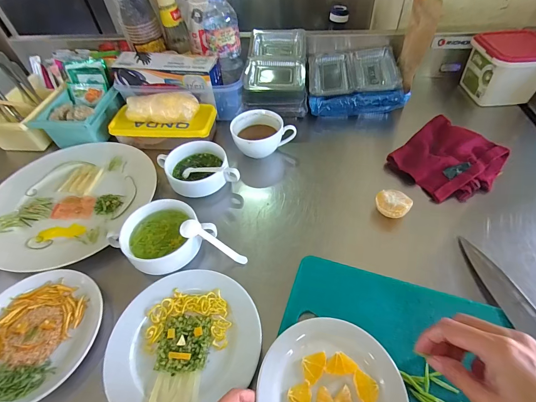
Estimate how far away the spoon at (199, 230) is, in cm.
40.8
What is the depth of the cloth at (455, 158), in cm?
50.2
